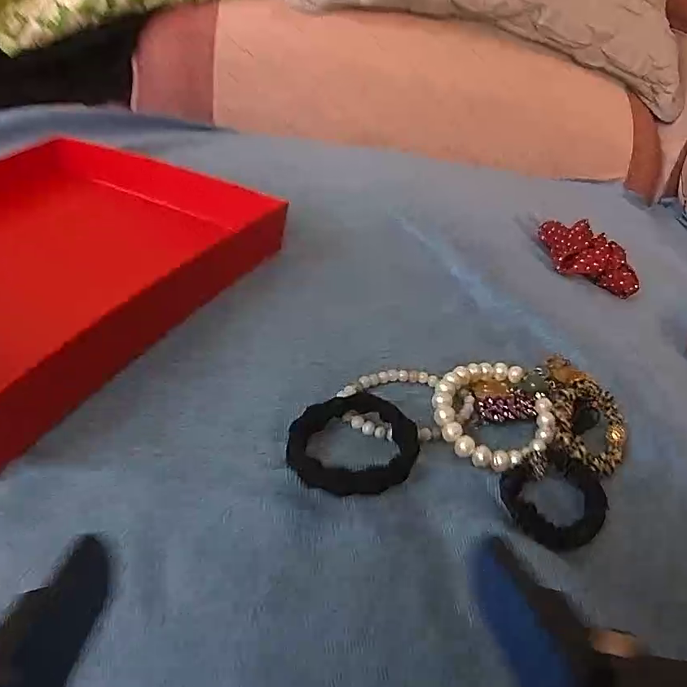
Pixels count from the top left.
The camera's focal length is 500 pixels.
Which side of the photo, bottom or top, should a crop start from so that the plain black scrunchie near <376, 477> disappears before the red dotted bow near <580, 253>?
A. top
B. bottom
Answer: B
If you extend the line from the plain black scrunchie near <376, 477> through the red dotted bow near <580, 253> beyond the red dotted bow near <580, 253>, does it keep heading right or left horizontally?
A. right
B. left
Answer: A
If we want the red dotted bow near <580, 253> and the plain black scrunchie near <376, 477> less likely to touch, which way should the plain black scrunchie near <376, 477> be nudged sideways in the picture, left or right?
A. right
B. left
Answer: B
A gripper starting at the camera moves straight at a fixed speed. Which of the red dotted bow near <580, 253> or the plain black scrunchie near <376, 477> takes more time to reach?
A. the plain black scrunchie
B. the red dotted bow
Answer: B
